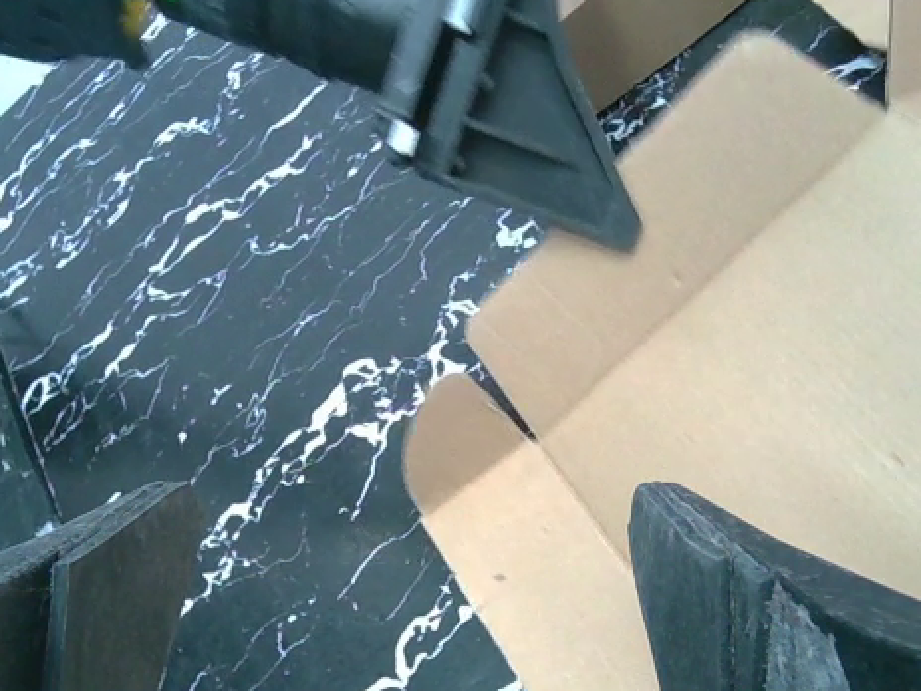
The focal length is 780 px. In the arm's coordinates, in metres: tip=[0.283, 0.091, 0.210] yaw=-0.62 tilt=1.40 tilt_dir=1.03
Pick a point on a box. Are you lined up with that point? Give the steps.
Box: pixel (834, 342)
Going straight down, the gripper lands at: (631, 670)
Offset right in the image ≈ 0.098 m
Offset up in the image ≈ 0.103 m
Image right, in the arm's axes = (cos(yaw), sin(yaw)) = (cos(-0.62), sin(-0.62)) = (0.814, -0.581)
Image up, in the arm's axes = (-sin(yaw), cos(yaw)) = (0.581, 0.814)
Move = offset right · image right + offset up · image up = 0.098 · (0.814, -0.581) + 0.103 · (0.581, 0.814) = (0.140, 0.027) m
New position = tip + move = (0.283, 0.091) + (0.140, 0.027) = (0.423, 0.118) m
Distance to move = √(0.140² + 0.027²) = 0.143 m
Lined up (within 0.02 m)? 0.143 ≥ 0.02, so no
